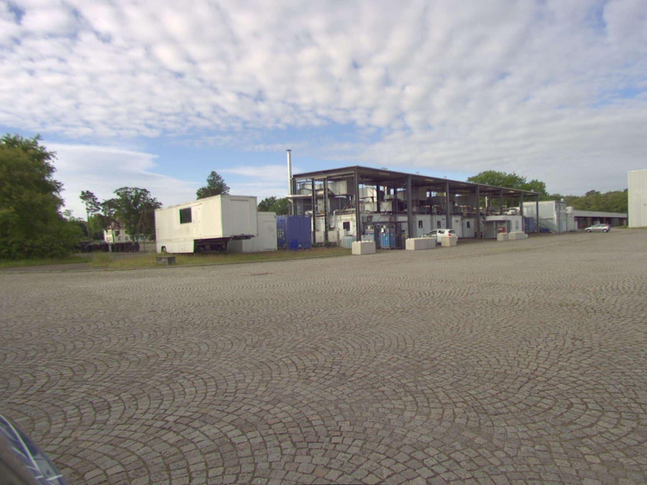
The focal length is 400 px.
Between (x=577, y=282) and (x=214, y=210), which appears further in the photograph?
(x=214, y=210)

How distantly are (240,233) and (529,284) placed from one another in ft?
59.8

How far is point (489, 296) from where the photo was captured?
331 inches

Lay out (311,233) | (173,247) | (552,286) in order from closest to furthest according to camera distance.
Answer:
1. (552,286)
2. (173,247)
3. (311,233)

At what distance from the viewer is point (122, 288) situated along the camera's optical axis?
40.7 feet

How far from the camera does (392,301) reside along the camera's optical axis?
27.8 feet

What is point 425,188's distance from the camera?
4511 cm

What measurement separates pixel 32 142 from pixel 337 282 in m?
36.6

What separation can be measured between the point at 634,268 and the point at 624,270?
0.65 meters

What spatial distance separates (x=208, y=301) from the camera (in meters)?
9.43

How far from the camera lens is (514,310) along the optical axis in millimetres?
7046

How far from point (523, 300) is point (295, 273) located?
29.7ft

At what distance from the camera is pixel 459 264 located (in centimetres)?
1504

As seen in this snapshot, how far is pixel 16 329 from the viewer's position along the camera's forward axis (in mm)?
7278

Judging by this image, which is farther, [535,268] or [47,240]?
[47,240]

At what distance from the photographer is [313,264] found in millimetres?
20475

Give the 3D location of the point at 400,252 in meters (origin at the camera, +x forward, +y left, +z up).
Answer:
(28.07, -5.40, -0.69)

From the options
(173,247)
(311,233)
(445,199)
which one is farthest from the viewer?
(445,199)

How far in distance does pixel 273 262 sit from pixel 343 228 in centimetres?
1399

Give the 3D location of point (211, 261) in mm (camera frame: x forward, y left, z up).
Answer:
(23511, 6398, -1058)

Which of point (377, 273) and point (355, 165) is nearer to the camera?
point (377, 273)

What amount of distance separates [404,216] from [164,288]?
33.3 metres

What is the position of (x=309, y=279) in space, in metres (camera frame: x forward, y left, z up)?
(12.47, 0.43, -1.11)
